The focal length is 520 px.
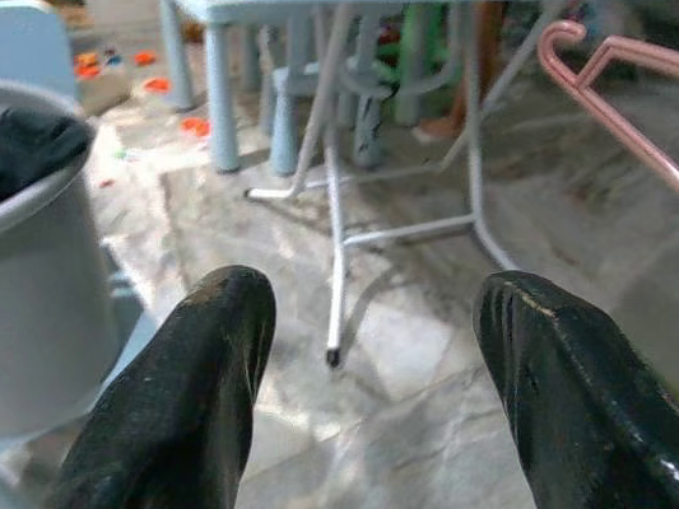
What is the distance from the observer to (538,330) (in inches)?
3.00

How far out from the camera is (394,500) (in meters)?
0.851

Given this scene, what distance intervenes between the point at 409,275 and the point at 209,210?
0.563 meters

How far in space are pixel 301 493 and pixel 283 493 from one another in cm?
2.9

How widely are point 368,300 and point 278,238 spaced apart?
0.303m

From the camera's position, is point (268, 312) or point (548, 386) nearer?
point (548, 386)

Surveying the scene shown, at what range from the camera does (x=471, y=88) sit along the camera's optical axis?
3.652 feet

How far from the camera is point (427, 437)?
93.1 cm

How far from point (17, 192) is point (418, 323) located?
842 mm

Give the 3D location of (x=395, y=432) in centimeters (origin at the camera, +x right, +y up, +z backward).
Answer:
(10.1, -32.1, -93.5)

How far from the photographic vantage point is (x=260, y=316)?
0.090m

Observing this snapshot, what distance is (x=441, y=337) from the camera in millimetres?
1095

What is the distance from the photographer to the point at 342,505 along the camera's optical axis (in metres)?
0.845

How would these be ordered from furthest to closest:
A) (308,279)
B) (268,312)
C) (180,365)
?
(308,279)
(268,312)
(180,365)

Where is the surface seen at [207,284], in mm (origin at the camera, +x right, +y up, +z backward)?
(-23, -5, -90)

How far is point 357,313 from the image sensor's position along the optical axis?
1137 millimetres

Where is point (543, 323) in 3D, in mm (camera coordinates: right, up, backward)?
(29, -10, -75)

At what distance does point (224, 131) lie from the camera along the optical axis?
4.745 ft

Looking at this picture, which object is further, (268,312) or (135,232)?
(135,232)

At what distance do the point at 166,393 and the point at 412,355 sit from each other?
103.0 centimetres

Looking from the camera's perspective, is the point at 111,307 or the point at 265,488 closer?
the point at 111,307

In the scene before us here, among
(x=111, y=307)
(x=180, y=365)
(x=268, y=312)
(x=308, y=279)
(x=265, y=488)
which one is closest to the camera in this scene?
(x=180, y=365)

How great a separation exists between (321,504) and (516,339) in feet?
2.822
